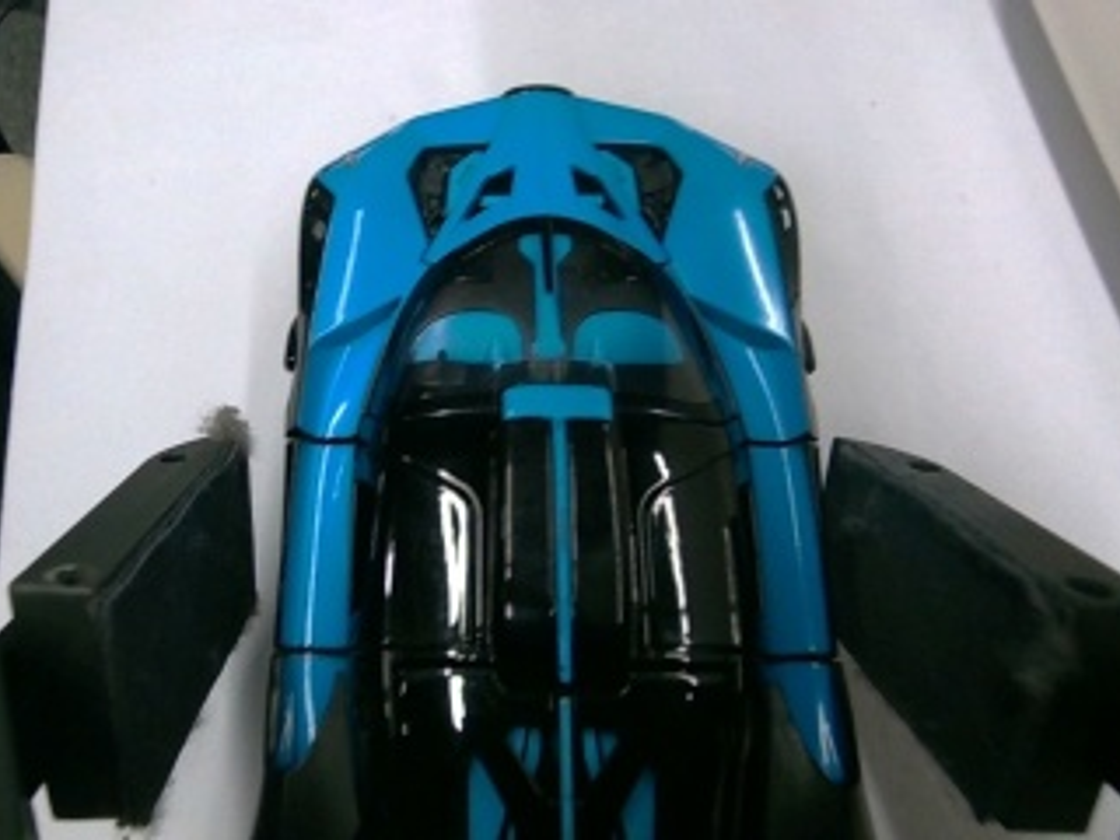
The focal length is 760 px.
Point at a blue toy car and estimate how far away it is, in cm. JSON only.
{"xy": [558, 673], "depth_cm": 6.4}
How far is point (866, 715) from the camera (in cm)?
8.7
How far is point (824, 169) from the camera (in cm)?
13.0
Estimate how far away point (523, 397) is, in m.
0.071
